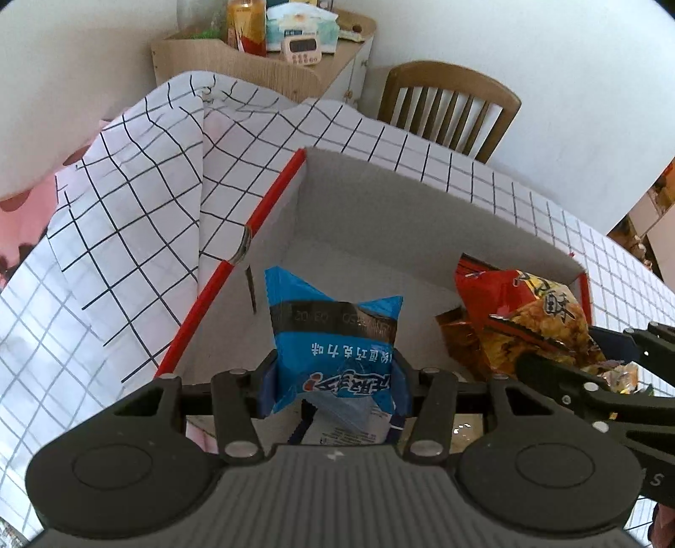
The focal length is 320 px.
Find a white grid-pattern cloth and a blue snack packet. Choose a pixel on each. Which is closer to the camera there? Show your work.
White grid-pattern cloth: at (160, 198), depth ≈ 29.9 cm
Blue snack packet: at (336, 347), depth ≈ 12.5 cm
Depths: 12.5 < 29.9
Answer: blue snack packet
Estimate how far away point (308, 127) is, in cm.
41.4
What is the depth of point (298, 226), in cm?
30.5
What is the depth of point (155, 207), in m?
0.294
